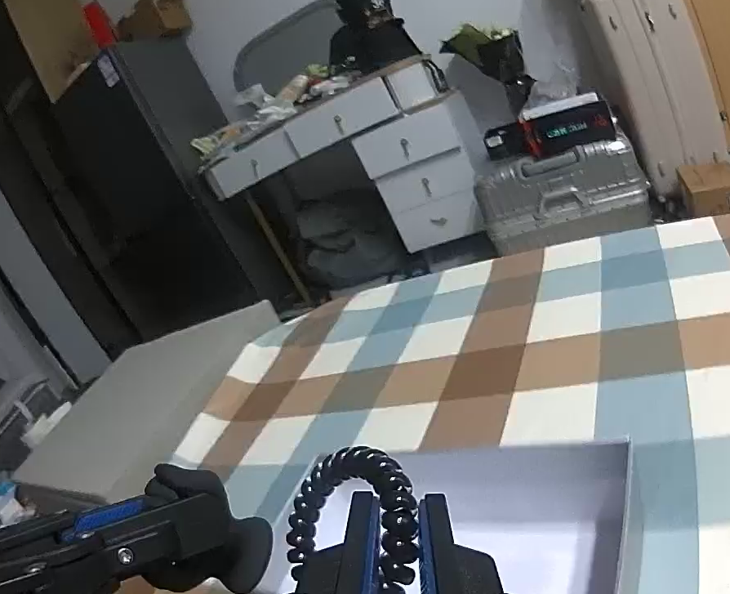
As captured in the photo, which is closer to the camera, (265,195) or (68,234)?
(265,195)

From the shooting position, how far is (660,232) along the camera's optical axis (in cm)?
45.8

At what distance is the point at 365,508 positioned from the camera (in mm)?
107

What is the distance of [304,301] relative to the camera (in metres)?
2.21

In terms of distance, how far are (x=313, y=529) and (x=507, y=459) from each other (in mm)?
122

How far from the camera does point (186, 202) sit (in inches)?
77.10

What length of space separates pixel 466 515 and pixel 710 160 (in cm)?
151.8

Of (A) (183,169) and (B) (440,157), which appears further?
(A) (183,169)

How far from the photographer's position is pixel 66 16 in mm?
1961

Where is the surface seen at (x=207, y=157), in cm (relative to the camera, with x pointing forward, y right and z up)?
(191.3, -63.1, 57.6)

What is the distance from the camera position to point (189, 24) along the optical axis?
2055 millimetres

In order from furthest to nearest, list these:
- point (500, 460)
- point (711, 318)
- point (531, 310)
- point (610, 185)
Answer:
1. point (610, 185)
2. point (531, 310)
3. point (711, 318)
4. point (500, 460)

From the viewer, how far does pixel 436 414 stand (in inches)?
14.90

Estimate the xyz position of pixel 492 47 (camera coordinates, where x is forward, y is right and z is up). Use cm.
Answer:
(156.1, 41.9, 88.2)

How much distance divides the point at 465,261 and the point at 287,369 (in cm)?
129.0

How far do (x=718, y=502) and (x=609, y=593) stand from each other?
77mm

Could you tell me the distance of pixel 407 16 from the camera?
1.81m

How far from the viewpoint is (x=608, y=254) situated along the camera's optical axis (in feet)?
1.55

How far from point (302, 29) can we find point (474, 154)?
0.93 m

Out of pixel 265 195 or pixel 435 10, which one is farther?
pixel 265 195

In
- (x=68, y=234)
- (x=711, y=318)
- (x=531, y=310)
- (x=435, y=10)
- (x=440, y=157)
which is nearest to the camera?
(x=711, y=318)

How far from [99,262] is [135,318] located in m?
0.36

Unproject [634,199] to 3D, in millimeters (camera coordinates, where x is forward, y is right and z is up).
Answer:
(1218, 723, 290)
